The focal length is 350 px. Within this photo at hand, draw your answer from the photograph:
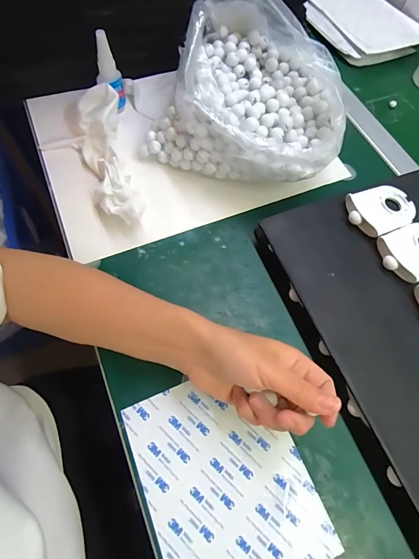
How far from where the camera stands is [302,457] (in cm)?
32.6

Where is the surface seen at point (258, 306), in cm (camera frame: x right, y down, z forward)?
(5.4, 2.9, 38.3)

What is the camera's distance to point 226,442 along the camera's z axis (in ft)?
1.071

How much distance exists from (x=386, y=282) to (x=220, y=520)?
275mm

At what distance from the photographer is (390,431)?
35.0 centimetres

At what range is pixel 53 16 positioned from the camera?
40.4cm

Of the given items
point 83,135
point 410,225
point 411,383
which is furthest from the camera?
point 83,135

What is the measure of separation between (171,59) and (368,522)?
1.952 feet

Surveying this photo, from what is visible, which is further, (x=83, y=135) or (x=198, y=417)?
(x=83, y=135)

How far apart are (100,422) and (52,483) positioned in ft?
0.886

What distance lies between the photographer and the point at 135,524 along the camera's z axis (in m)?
0.570

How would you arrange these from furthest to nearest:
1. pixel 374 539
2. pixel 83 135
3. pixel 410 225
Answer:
1. pixel 83 135
2. pixel 410 225
3. pixel 374 539

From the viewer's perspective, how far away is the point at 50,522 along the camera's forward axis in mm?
340

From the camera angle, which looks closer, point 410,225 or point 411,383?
point 411,383

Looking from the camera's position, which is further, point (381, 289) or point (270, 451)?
point (381, 289)

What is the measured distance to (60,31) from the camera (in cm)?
42.7

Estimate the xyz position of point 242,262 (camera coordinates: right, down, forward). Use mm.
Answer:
(39, -21, 404)

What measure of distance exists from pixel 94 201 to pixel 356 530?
16.52 inches

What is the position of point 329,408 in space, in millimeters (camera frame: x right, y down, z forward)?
(87, 92, 258)

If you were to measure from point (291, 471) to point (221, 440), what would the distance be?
0.218 ft

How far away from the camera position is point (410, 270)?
366mm

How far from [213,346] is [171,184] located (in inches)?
9.62

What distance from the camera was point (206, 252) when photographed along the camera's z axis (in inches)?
16.03
